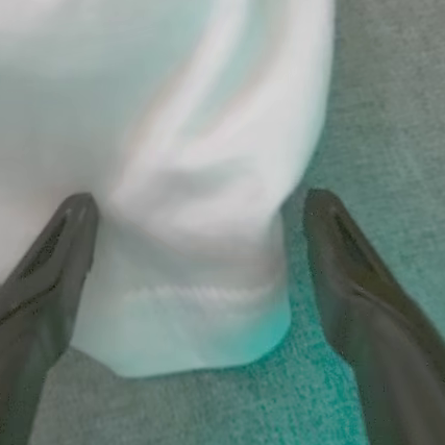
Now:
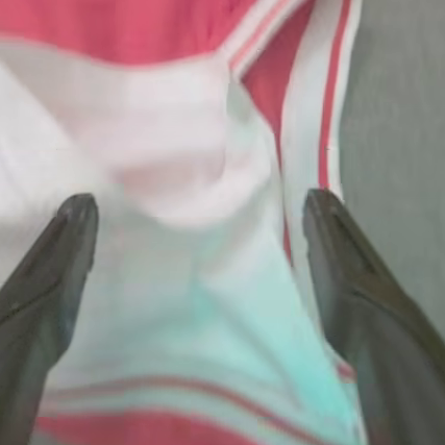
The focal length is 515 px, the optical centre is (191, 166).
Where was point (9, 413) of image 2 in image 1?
on the gripper
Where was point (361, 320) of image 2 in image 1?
on the gripper
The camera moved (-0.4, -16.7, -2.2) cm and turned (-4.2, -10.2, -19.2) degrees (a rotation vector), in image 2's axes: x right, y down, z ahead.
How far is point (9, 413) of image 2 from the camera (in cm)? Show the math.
Same point in image 1: it moves with the camera, so can't triangulate
Depth by eye ≈ 6.8 cm
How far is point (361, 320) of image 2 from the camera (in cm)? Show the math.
Same point in image 1: it moves with the camera, so can't triangulate
Depth by eye ≈ 7.8 cm
